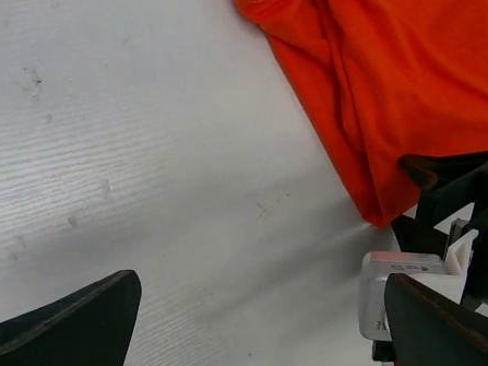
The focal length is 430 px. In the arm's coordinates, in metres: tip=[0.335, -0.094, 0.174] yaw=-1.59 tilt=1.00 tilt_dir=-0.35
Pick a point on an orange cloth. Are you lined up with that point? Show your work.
Orange cloth: at (399, 58)
Where the gripper would land if it went straight down: (166, 263)
Error right in the picture ≈ 0.162 m
Error up in the picture ≈ 0.154 m
Picture right, in the arm's axes = (cos(yaw), sin(yaw)) = (cos(-1.59), sin(-1.59)) = (-0.019, -1.000)
Picture up, in the arm's axes = (-sin(yaw), cos(yaw)) = (1.000, -0.019)
Move = error right * picture right + error up * picture up = 0.162 * (-0.019, -1.000) + 0.154 * (1.000, -0.019) = (0.151, -0.165) m
Target = tip + move = (0.335, -0.094) + (0.151, -0.165) = (0.486, -0.259) m
Length of the move = sqrt(0.151^2 + (-0.165)^2) = 0.224 m
Lined up (within 0.02 m)? 0.224 >= 0.02, so no
